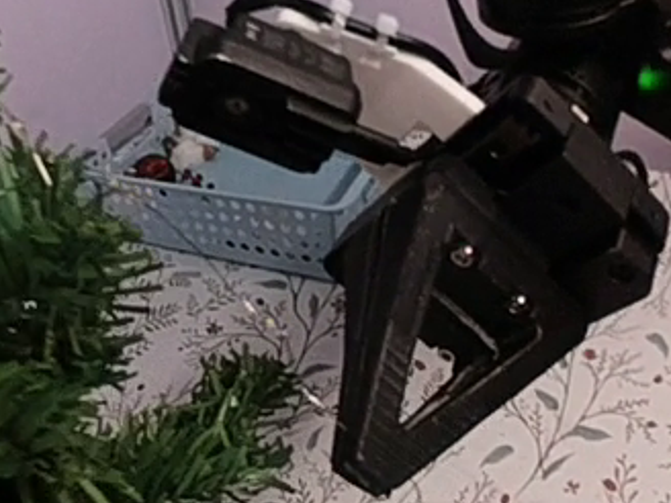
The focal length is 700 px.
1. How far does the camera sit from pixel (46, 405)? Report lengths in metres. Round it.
0.12 m.
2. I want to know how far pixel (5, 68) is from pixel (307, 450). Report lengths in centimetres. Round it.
53 cm.
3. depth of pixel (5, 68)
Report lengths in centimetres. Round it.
68 cm.
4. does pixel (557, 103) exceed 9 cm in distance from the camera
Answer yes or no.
Yes.
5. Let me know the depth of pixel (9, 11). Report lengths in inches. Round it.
26 in.
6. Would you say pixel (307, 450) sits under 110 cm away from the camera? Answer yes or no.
Yes.
